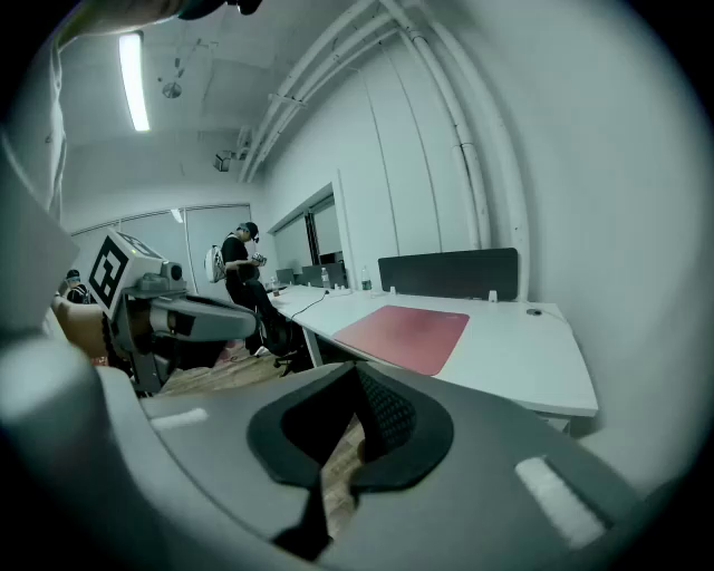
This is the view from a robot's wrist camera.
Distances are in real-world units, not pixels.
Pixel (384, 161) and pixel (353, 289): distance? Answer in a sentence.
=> The vector from pixel (384, 161) to pixel (353, 289) has a length of 1044 millimetres.
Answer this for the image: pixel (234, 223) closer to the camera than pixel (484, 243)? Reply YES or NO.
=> NO
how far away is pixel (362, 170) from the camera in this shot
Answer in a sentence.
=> The estimated depth of pixel (362, 170) from the camera is 1176 millimetres.
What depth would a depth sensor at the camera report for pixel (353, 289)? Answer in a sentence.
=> The distance from the camera to pixel (353, 289) is 1485 millimetres.
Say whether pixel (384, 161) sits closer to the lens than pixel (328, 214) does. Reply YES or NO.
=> YES
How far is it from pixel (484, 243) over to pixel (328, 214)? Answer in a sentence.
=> Pixel (484, 243) and pixel (328, 214) sit about 1597 millimetres from each other.
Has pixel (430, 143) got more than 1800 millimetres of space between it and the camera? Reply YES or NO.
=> NO
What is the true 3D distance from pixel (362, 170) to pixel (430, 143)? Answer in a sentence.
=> Taking depth into account, pixel (362, 170) and pixel (430, 143) are 554 millimetres apart.
